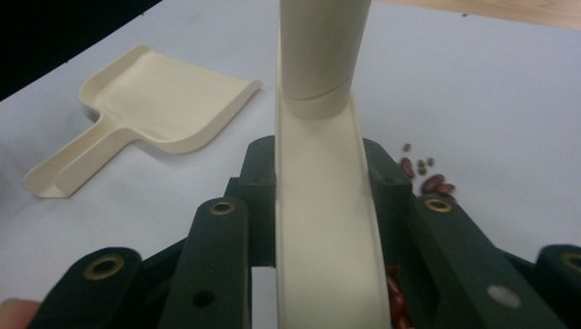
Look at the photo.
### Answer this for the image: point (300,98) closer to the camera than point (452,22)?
Yes

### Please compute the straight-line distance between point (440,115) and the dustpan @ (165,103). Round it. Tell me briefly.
Around 10 in, point to point.

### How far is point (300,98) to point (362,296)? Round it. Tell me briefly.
Approximately 2 in.

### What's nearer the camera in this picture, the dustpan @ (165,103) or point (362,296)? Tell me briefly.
Point (362,296) is nearer the lens.

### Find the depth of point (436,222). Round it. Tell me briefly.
Point (436,222) sits about 3 in away.

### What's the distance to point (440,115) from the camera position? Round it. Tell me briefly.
It's about 9 in away.

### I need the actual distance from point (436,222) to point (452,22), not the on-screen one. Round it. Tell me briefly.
Roughly 12 in in a straight line.

